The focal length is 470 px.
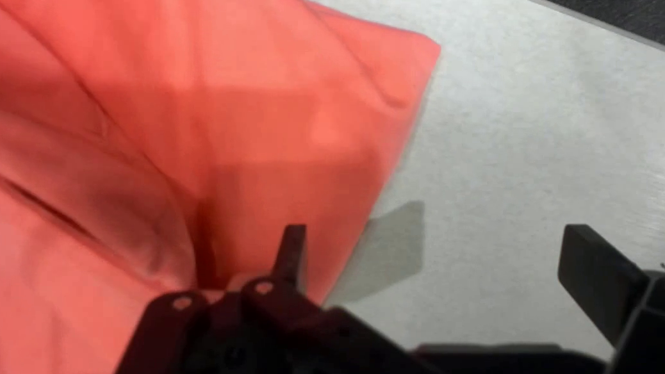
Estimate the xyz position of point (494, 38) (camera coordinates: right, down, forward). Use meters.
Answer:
(0.071, -0.065, 0.203)

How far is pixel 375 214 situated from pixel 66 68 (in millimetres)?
146

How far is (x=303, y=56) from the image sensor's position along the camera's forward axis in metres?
0.185

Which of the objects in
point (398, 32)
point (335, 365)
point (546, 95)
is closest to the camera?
point (335, 365)

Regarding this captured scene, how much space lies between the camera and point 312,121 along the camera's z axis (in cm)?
19.5

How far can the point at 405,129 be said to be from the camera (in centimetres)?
20.3

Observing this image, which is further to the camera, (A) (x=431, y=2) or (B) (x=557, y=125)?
(B) (x=557, y=125)

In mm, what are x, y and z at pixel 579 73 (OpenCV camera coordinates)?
(112, -51, 211)

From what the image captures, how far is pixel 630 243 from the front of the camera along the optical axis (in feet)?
0.802

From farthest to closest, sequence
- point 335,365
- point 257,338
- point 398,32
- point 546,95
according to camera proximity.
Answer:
point 546,95 → point 398,32 → point 257,338 → point 335,365

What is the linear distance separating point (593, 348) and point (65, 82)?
29.8 cm

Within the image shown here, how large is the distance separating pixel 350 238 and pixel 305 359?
0.122 m

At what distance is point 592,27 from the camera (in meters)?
0.204

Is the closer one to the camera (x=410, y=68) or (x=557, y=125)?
(x=410, y=68)

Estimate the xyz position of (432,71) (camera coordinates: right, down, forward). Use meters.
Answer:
(0.044, -0.051, 0.206)

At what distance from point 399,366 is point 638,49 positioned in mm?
201

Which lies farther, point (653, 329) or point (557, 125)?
point (557, 125)

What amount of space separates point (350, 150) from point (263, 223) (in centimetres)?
5.0

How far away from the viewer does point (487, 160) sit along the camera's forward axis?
22.4 centimetres

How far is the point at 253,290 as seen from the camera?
0.115m

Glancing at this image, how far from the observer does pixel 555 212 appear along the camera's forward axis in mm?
236

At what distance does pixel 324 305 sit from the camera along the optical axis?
9.65 inches

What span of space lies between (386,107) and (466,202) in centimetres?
7.1
